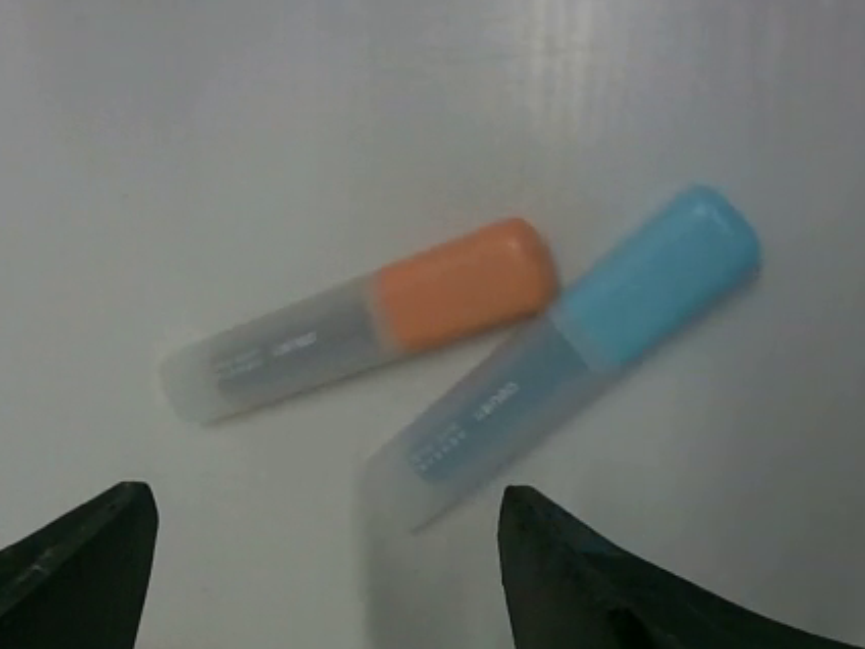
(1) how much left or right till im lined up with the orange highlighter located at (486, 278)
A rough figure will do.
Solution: right: 4 cm
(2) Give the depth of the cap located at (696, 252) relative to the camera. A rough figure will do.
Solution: about 18 cm
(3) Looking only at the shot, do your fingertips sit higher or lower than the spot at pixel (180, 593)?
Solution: higher
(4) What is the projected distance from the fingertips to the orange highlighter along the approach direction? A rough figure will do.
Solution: about 7 cm
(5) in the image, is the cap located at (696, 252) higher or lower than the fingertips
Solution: higher
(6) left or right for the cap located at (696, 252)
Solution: right
